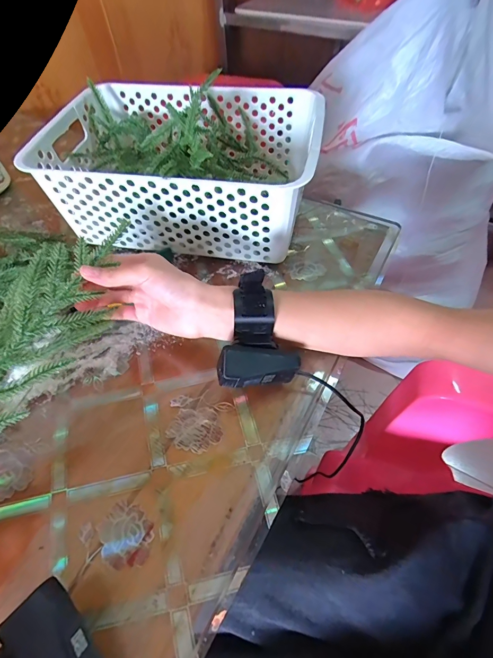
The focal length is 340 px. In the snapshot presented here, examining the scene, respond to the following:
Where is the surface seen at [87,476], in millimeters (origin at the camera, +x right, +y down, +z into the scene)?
(-136, 126, 288)

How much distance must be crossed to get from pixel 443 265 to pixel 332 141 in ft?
1.23

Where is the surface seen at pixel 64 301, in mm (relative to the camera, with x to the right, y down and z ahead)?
(-150, -23, 278)

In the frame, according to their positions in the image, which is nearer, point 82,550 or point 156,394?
point 82,550

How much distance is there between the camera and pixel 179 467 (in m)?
0.29

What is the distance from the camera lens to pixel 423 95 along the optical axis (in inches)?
22.31

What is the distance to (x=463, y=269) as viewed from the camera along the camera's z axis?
803 millimetres

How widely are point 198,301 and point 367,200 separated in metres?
0.54

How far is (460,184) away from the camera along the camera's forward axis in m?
0.69

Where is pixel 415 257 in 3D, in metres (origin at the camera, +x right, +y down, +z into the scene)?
(0.371, -0.158, 0.740)

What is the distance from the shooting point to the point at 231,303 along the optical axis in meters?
0.29

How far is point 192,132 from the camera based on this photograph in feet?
1.04

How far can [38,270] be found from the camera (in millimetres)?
272

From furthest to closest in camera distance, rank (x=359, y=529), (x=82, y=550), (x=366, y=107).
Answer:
(x=366, y=107) > (x=359, y=529) > (x=82, y=550)

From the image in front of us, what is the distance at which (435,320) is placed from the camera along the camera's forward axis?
0.955 ft

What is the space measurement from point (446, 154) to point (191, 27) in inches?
31.32

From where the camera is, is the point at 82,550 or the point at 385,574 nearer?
the point at 82,550

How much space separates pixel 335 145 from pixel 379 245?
319 millimetres

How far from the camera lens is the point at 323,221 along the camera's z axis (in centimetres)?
45.1

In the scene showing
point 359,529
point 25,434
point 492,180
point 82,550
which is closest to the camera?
point 82,550

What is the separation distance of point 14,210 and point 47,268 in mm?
306

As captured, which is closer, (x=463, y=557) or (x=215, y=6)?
(x=463, y=557)

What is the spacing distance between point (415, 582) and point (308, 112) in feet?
1.71
